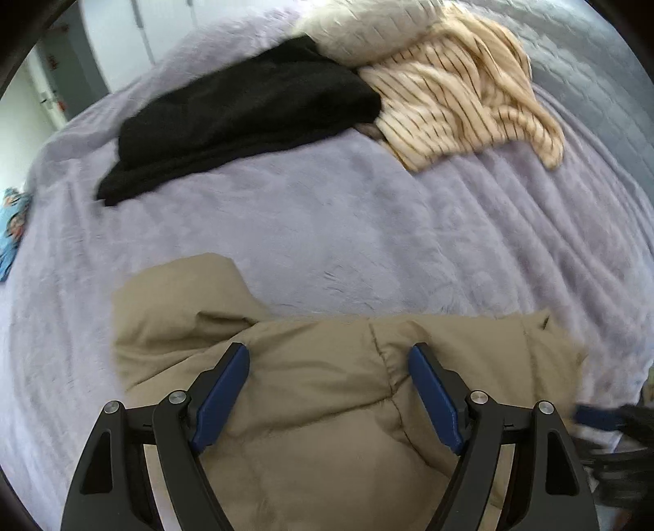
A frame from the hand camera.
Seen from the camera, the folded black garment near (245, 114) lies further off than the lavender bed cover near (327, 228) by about 60 mm.
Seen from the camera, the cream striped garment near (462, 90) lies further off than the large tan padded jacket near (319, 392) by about 154 mm.
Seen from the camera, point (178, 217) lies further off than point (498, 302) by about 36 mm.
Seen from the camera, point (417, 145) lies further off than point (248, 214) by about 40 mm.
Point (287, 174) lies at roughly 289 mm from the camera.
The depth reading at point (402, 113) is 318 mm.
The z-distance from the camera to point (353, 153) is 305 mm.
